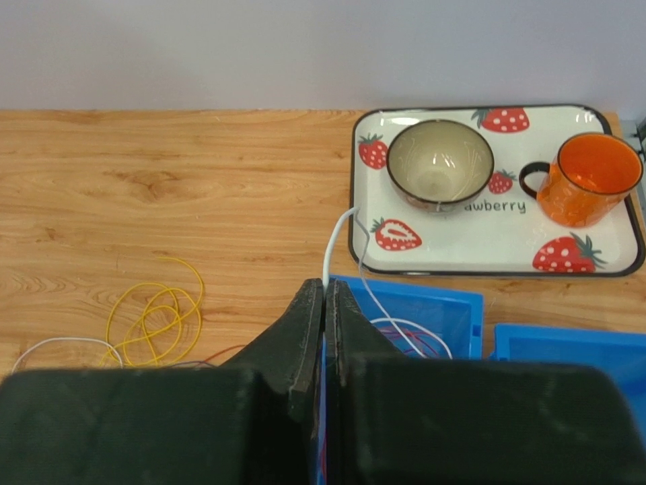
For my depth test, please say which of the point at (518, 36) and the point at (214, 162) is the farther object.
The point at (214, 162)
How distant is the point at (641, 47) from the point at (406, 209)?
Approximately 345 millimeters
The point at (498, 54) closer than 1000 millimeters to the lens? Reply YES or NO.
YES
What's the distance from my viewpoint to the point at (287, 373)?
Approximately 73 millimeters
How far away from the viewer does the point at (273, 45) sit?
Approximately 585 millimeters
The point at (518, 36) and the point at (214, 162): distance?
Approximately 448 millimeters
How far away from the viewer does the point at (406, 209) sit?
Approximately 584 millimeters
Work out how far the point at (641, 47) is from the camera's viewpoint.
Approximately 526 millimeters
